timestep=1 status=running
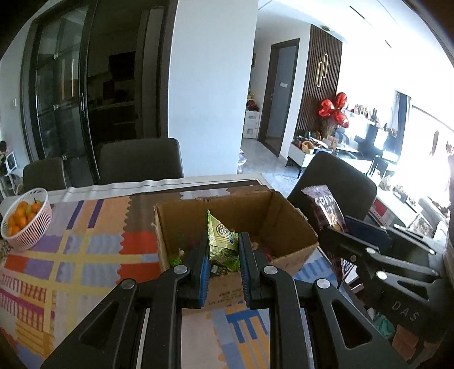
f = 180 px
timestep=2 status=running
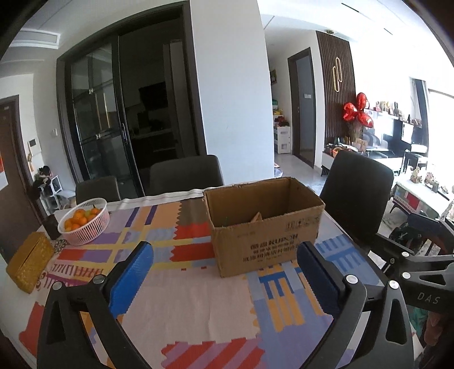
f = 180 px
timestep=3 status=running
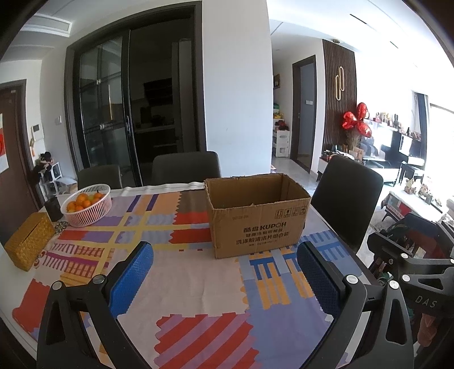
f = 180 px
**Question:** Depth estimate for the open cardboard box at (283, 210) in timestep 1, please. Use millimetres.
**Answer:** 323

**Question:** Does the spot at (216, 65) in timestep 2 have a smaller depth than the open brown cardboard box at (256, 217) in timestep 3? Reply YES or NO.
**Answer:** NO

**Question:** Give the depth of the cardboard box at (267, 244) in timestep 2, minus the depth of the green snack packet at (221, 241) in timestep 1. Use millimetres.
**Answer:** 212

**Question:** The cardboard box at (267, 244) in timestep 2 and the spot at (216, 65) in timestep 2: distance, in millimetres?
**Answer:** 1378

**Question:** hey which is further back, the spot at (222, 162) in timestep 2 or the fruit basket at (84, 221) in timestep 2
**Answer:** spot at (222, 162) in timestep 2

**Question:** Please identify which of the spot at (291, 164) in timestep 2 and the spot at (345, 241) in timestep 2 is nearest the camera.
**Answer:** spot at (345, 241) in timestep 2

